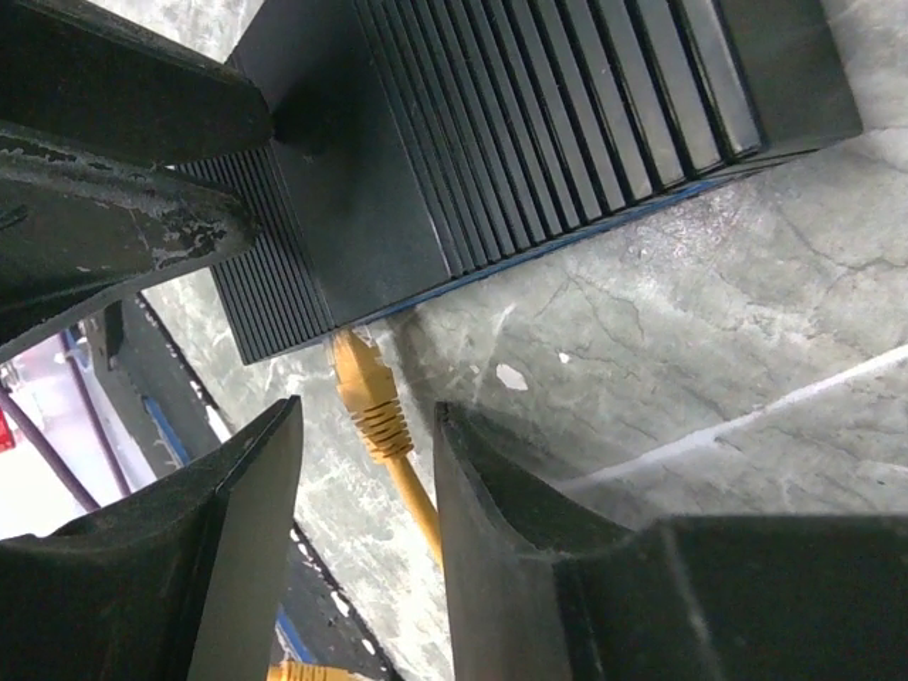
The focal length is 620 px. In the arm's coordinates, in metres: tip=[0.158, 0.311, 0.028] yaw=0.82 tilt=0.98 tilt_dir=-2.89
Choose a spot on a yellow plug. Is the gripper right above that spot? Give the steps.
Yellow plug: pixel (366, 389)
Where the gripper would land: (364, 415)
Gap right in the picture ≈ 0.003 m
Gap up in the picture ≈ 0.008 m
Picture right, in the arm's axes = (cos(yaw), sin(yaw)) = (cos(0.82), sin(0.82)) = (0.682, 0.731)
Picture up, in the arm's axes = (-sin(yaw), cos(yaw)) = (-0.731, 0.682)
Move = gap right × picture right + gap up × picture up = 0.003 × (0.682, 0.731) + 0.008 × (-0.731, 0.682) = (-0.004, 0.008) m
New position = tip + move = (0.158, 0.311) + (-0.004, 0.008) = (0.154, 0.319) m
Distance to move = √((-0.004)² + 0.008²) = 0.009 m
Lined up (within 0.02 m)? 0.009 < 0.02, so yes
